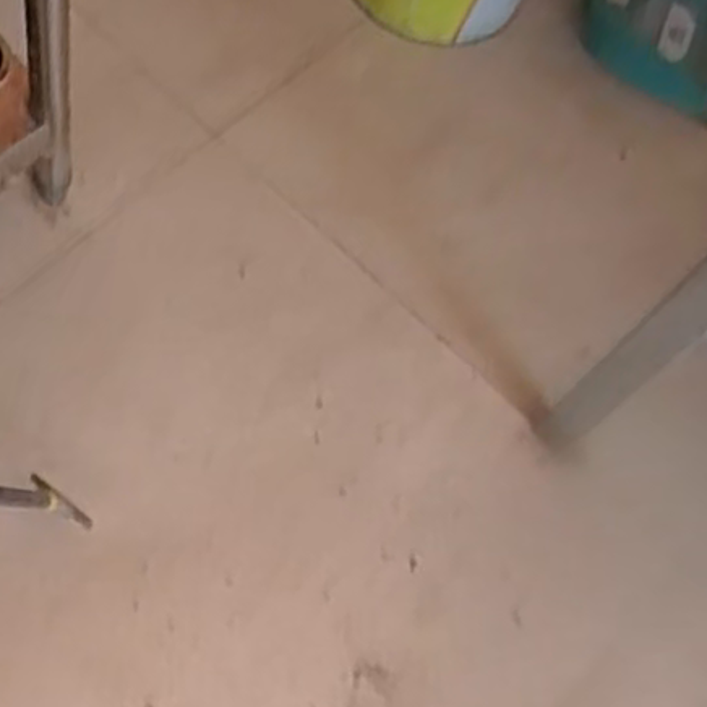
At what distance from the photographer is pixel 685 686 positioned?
122.1 cm

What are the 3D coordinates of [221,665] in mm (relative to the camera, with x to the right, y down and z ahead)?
(-143, 336, 1159)

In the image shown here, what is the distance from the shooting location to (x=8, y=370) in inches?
51.18

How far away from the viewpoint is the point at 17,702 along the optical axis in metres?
1.11

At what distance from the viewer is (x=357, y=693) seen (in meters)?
1.18

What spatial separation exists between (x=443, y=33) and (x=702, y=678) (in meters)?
0.91

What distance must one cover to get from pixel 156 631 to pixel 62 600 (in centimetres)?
11.1

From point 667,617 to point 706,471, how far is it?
171 millimetres

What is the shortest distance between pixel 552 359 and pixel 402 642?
18.61 inches

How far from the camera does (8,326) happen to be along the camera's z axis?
4.362ft

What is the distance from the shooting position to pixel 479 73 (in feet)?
5.29

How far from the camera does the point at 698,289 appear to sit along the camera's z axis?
1.00m

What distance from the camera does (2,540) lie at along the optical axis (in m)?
1.18

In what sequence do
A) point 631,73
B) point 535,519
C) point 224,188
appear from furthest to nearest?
point 631,73 > point 224,188 > point 535,519

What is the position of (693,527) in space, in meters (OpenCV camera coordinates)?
(0.360, 0.192, 1.272)

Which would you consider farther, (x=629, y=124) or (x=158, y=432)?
(x=629, y=124)

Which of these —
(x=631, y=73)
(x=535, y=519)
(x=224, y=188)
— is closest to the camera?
(x=535, y=519)

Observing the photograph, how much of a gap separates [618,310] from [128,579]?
71.7cm

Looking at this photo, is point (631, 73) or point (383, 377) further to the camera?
point (631, 73)

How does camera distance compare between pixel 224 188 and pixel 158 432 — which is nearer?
pixel 158 432

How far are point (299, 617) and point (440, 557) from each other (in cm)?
16.6

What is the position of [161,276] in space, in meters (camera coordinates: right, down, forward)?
(-0.252, -0.101, 1.410)

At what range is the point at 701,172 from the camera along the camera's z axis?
1543 mm
